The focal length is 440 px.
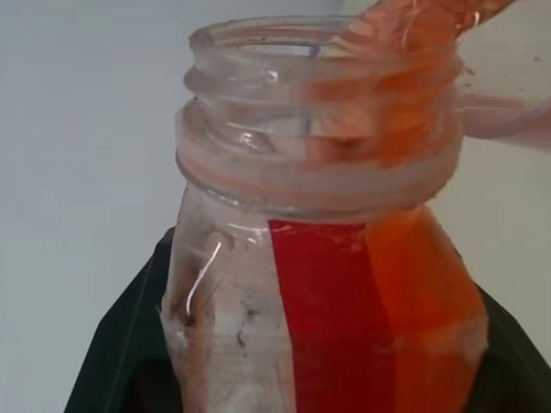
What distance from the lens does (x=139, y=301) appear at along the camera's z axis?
0.070 metres

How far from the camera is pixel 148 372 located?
61 mm

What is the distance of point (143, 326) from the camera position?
0.066 meters

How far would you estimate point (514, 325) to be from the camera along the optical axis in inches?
3.06

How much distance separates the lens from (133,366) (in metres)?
0.061

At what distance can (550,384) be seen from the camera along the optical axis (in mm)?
68

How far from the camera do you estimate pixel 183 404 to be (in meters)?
0.063

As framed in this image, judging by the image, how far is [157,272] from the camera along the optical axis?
74 mm
